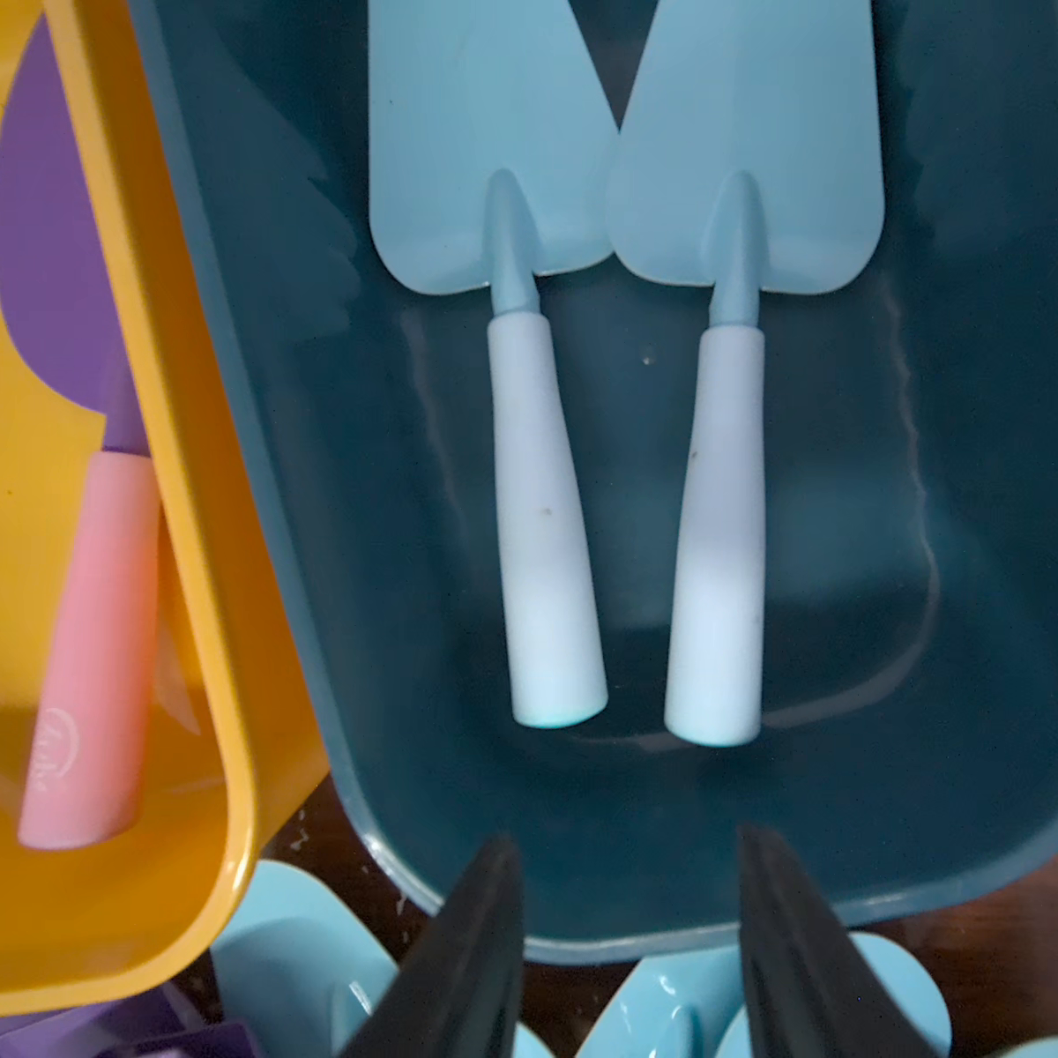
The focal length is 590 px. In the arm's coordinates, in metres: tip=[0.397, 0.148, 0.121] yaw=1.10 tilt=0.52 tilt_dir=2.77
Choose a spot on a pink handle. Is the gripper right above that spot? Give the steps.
Pink handle: at (97, 689)
Going straight down, the gripper lands at: (611, 725)
Gap right in the picture ≈ -0.141 m
Gap up in the picture ≈ 0.013 m
Picture right, in the arm's axes = (cos(yaw), sin(yaw)) = (cos(1.10), sin(1.10)) = (0.454, 0.891)
Picture up, in the arm's axes = (-sin(yaw), cos(yaw)) = (-0.891, 0.454)
Move = gap right × picture right + gap up × picture up = -0.141 × (0.454, 0.891) + 0.013 × (-0.891, 0.454) = (-0.076, -0.120) m
Target = tip + move = (0.397, 0.148) + (-0.076, -0.120) = (0.321, 0.028) m
Length of the move = √((-0.076)² + (-0.120)²) = 0.142 m
Lined up (within 0.02 m)? 0.142 ≥ 0.02, so no
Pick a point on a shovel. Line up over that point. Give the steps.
Shovel: at (743, 196)
Going straight down, the gripper lands at: (611, 725)
Gap right in the picture ≈ 0.035 m
Gap up in the picture ≈ 0.134 m
Picture right, in the arm's axes = (cos(yaw), sin(yaw)) = (cos(1.10), sin(1.10)) = (0.454, 0.891)
Picture up, in the arm's axes = (-sin(yaw), cos(yaw)) = (-0.891, 0.454)
Move = gap right × picture right + gap up × picture up = 0.035 × (0.454, 0.891) + 0.134 × (-0.891, 0.454) = (-0.104, 0.092) m
Target = tip + move = (0.397, 0.148) + (-0.104, 0.092) = (0.293, 0.240) m
Length of the move = √((-0.104)² + 0.092²) = 0.139 m
Lined up before the move (within 0.02 m)? 0.139 ≥ 0.02, so no
